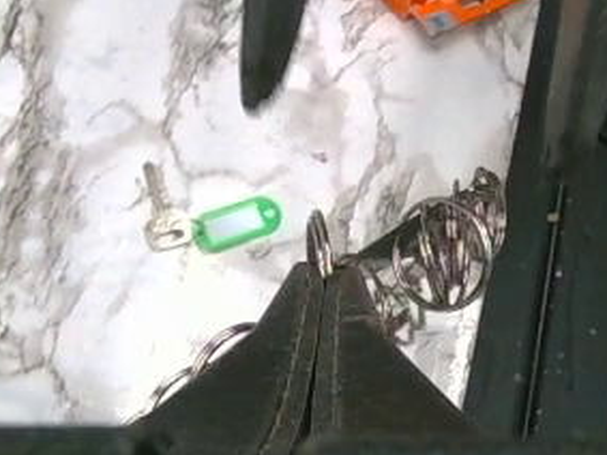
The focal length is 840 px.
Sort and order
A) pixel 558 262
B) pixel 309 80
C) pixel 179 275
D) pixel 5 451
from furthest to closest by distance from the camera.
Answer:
pixel 309 80, pixel 558 262, pixel 179 275, pixel 5 451

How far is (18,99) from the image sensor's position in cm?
48.1

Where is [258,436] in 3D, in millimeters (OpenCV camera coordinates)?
(-4, 19, 78)

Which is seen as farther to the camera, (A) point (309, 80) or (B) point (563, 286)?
(A) point (309, 80)

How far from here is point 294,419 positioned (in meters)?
0.084

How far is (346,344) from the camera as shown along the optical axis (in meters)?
0.105

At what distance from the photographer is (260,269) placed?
0.451 m

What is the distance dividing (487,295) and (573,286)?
52 mm

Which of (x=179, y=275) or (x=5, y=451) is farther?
(x=179, y=275)

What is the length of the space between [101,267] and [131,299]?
0.024 metres

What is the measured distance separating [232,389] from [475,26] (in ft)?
1.598

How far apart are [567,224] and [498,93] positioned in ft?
0.310

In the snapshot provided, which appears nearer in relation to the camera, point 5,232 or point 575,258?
point 5,232

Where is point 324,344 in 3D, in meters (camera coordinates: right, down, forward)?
(0.003, 0.014, 0.106)

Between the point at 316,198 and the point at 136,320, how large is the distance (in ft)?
0.386

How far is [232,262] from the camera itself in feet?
1.477

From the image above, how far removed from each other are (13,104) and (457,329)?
0.276m

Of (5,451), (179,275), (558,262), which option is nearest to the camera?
(5,451)

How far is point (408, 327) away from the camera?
17.55 inches

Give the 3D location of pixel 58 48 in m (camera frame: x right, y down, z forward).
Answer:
(-0.143, -0.106, 0.498)

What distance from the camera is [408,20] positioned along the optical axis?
535 mm

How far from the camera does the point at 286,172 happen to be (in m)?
0.477

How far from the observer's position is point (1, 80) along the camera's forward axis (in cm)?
48.5
